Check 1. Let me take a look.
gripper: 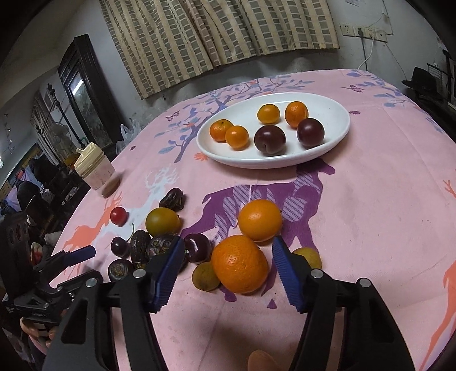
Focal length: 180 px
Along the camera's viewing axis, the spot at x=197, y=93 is 1124 millimeters out.
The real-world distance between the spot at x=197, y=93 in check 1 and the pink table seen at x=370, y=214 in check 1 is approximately 1303 millimeters.
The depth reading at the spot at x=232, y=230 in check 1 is 178 millimeters.
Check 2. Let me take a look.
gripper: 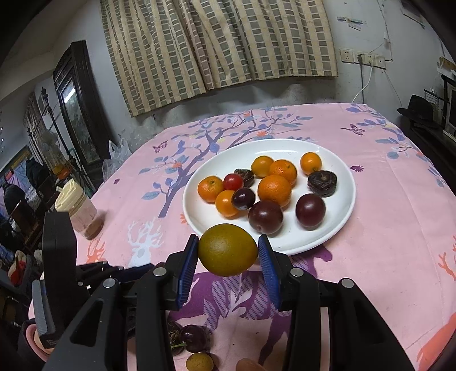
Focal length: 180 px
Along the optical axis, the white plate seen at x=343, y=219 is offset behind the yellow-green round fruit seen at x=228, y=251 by 55 millimeters.
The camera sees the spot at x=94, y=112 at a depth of 1076 millimeters.
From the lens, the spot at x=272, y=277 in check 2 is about 79 millimeters away.
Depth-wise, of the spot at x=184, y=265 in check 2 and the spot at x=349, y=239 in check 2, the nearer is the spot at x=184, y=265 in check 2.
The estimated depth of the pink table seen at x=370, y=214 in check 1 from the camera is 127 millimeters.
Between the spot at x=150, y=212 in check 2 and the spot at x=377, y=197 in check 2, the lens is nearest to the spot at x=377, y=197 in check 2.
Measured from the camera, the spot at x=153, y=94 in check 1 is 1179 millimeters away.
